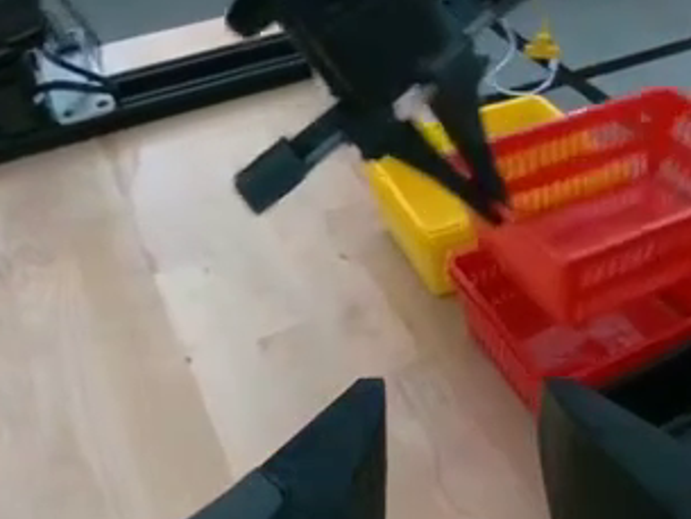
**Distance from camera to point (x=429, y=386): does it exceed 84 cm? Answer yes or no.**
no

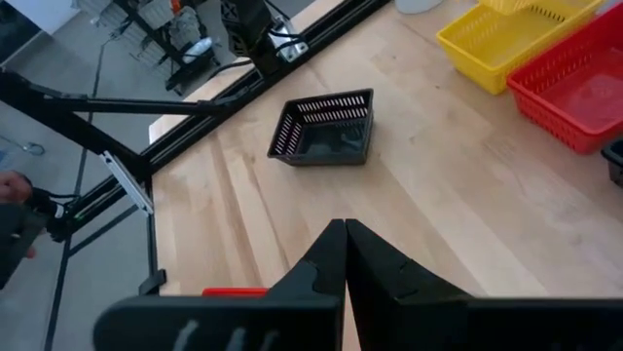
**Distance from camera to point (x=38, y=287): does it exceed 100 cm? Answer yes or no.**
yes

